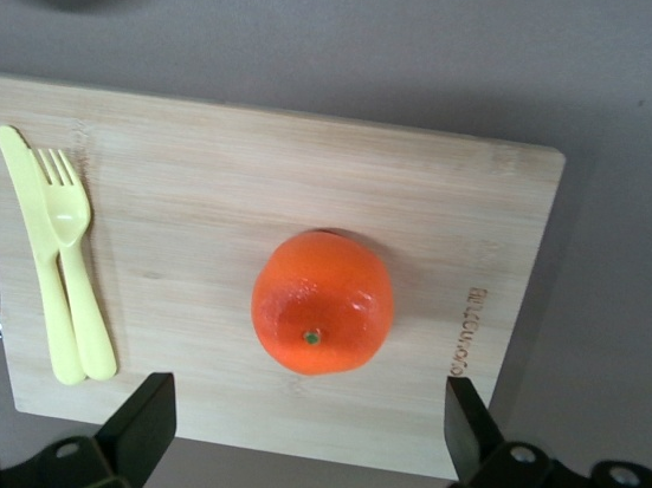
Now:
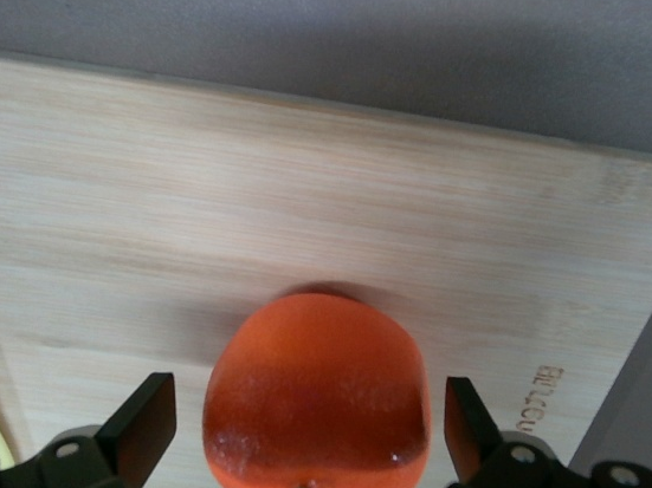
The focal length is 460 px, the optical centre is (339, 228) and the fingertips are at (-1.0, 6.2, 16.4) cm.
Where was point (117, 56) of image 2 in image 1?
[203, 91]
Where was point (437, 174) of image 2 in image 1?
[392, 157]
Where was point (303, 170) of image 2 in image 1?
[312, 156]
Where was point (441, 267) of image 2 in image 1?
[399, 217]
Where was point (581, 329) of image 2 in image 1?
[494, 259]
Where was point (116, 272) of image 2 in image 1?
[196, 224]
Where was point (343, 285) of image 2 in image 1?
[337, 229]
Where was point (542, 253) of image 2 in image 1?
[461, 206]
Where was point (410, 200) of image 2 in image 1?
[377, 173]
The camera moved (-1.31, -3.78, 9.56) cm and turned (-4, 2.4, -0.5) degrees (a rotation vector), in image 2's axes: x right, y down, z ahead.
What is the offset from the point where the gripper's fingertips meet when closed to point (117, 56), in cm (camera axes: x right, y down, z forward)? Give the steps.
In image 1: (203, 91)
Lens distortion: small
Without the rotation = (203, 91) rotated by (4, -2.4, 0.5) degrees = (180, 52)
Parallax in x = 180 − 117 = 63 px
Pixels from centre = 180 − 339 = -159 px
Depth = (focal length × move right − pixels from centre × move ahead) ÷ parallax = (460 × (-1.31) − (-159) × 9.56) ÷ 63 = (-602.6 − (-1520.04)) ÷ 63 = 917.44 ÷ 63 = 14.6 cm
Right of the camera = (x − centre x) × depth ÷ focal length = (117 − 339) × 14.6 ÷ 460 = -7.0 cm
Down from the camera = (y − centre y) × depth ÷ focal length = (56 − 228) × 14.6 ÷ 460 = -5.5 cm
Offset = (right, down, depth) − fingertips = (-7.0, -5.5, 14.6) − (-1.0, 6.2, 16.4) = (-6.0, -11.7, -1.8) cm
Between the fingers? no
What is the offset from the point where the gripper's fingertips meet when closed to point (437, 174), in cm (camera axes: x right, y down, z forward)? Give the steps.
In image 1: (392, 157)
Lens distortion: small
Without the rotation = (392, 157) rotated by (4, -2.4, 0.5) degrees = (374, 124)
Parallax in x = 374 − 437 = -63 px
Pixels from centre = 374 − 339 = 35 px
Depth = (focal length × move right − pixels from centre × move ahead) ÷ parallax = (460 × (-1.31) − 35 × 9.56) ÷ (-63) = (-602.6 − 334.6) ÷ (-63) = -937.2 ÷ (-63) = 14.9 cm
Right of the camera = (x − centre x) × depth ÷ focal length = (437 − 339) × 14.9 ÷ 460 = 3.2 cm
Down from the camera = (y − centre y) × depth ÷ focal length = (174 − 228) × 14.9 ÷ 460 = -1.7 cm
Offset = (right, down, depth) − fingertips = (3.2, -1.7, 14.9) − (-1.0, 6.2, 16.4) = (4.2, -7.9, -1.5) cm
Between the fingers? no
